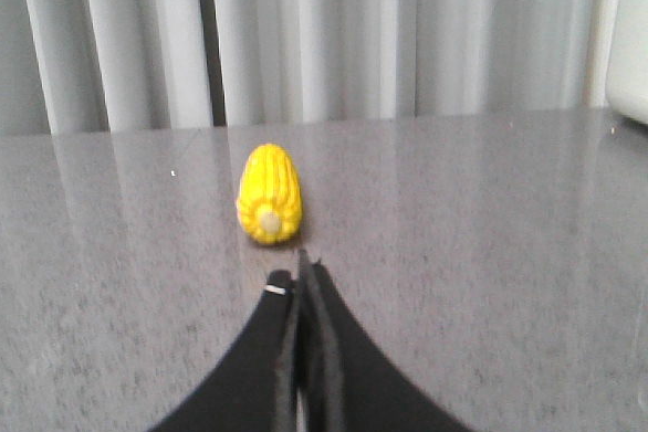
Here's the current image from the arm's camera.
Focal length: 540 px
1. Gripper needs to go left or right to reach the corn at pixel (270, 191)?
Left
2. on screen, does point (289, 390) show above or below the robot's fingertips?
Below
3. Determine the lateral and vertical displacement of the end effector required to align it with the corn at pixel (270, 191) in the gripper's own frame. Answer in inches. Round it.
1 in left, 4 in down
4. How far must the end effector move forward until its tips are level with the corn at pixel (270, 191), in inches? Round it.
Approx. 11 in
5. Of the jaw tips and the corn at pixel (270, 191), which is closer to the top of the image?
The corn at pixel (270, 191)
